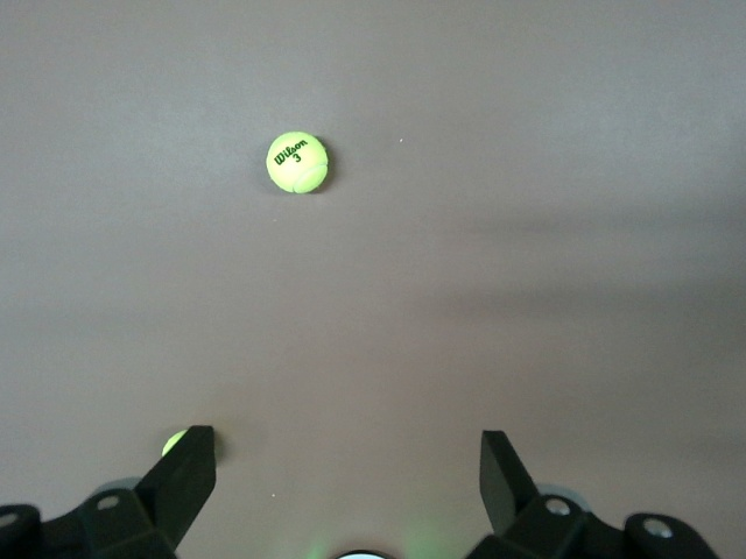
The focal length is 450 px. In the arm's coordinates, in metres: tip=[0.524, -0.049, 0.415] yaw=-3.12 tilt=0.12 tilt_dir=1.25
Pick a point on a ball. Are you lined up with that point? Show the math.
Ball: pixel (296, 162)
Going straight down, the gripper lands at: (381, 268)
Gap right in the image ≈ -0.089 m
Gap up in the image ≈ 0.128 m
Image right, in the arm's axes = (cos(yaw), sin(yaw)) = (cos(-3.12), sin(-3.12)) = (-1.000, -0.022)
Image up, in the arm's axes = (-sin(yaw), cos(yaw)) = (0.022, -1.000)
Move = gap right * image right + gap up * image up = -0.089 * (-1.000, -0.022) + 0.128 * (0.022, -1.000) = (0.092, -0.126) m
New position = tip + move = (0.524, -0.049) + (0.092, -0.126) = (0.616, -0.175) m
Distance to move = sqrt(0.092^2 + (-0.126)^2) = 0.156 m
Lined up (within 0.02 m)? 0.156 >= 0.02, so no
